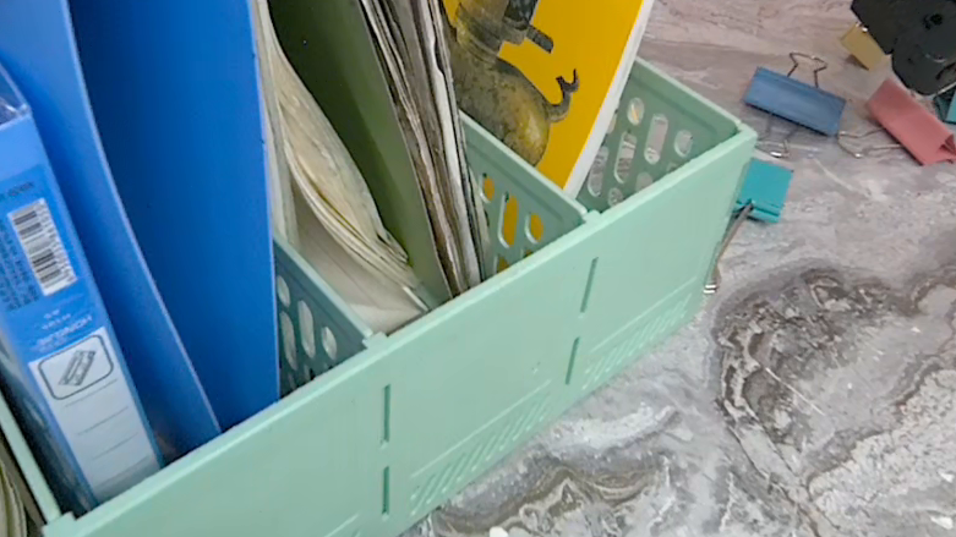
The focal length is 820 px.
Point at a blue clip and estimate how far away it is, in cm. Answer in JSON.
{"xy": [791, 99], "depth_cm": 44.6}
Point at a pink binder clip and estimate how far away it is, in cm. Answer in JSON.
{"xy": [929, 130], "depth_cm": 43.2}
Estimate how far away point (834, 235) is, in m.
0.39
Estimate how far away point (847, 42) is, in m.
0.50
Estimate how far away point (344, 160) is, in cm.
26.7
